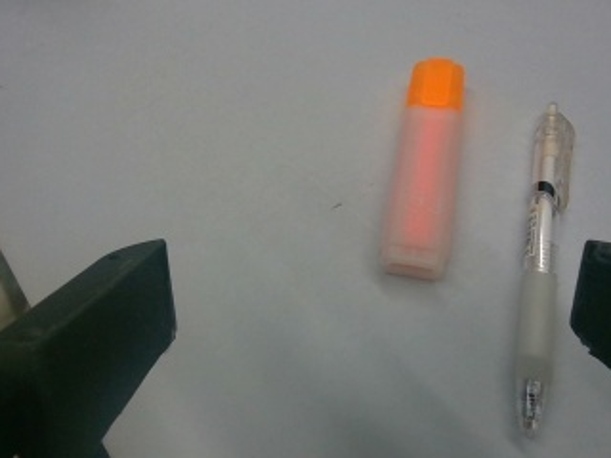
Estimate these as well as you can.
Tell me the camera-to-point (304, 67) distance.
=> 0.234 meters
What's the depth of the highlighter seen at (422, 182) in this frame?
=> 0.161 meters
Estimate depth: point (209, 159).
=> 0.203 meters
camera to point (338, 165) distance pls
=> 0.191 meters
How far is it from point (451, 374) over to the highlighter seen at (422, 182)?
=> 0.072 meters
